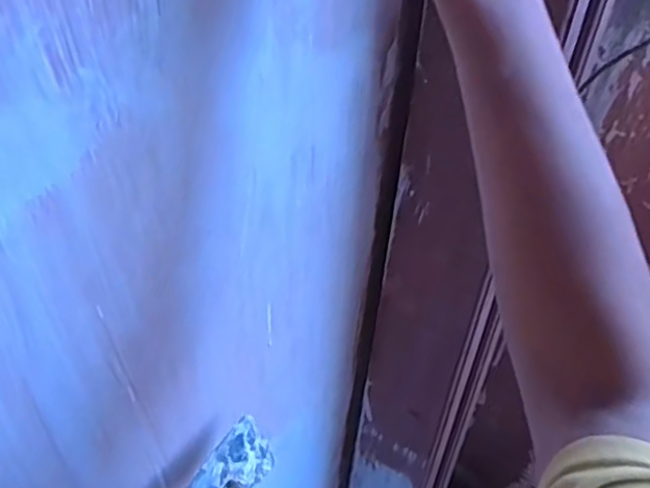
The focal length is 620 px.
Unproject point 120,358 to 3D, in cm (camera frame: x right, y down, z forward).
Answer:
(-12.8, 6.9, 37.4)

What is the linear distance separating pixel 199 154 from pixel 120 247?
69 mm

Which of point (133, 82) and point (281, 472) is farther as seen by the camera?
point (281, 472)

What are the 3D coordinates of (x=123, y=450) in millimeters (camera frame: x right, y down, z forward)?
(-140, 139, 418)

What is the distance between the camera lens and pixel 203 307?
427 millimetres

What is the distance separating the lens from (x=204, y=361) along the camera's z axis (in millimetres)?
463

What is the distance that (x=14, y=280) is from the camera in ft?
0.922

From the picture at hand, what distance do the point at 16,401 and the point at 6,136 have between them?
0.147 metres

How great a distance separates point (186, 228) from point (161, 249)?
21mm

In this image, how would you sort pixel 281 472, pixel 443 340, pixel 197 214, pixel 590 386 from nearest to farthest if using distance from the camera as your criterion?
pixel 590 386, pixel 197 214, pixel 443 340, pixel 281 472

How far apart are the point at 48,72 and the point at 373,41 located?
276mm

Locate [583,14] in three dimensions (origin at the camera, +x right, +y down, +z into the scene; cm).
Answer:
(17.6, -16.0, 43.4)

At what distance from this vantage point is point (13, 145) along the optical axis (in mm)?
250

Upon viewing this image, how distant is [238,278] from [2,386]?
0.182 metres

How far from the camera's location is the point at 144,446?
0.441m

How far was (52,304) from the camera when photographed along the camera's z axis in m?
0.307

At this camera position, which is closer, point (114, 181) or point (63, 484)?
point (114, 181)

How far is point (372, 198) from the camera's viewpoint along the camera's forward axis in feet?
1.934

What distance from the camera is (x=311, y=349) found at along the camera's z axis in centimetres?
62.9

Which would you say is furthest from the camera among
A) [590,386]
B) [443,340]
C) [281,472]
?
[281,472]

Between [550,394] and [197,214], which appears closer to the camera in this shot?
[550,394]

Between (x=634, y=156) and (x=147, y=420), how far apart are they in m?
0.829

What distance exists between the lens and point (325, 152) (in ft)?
1.553
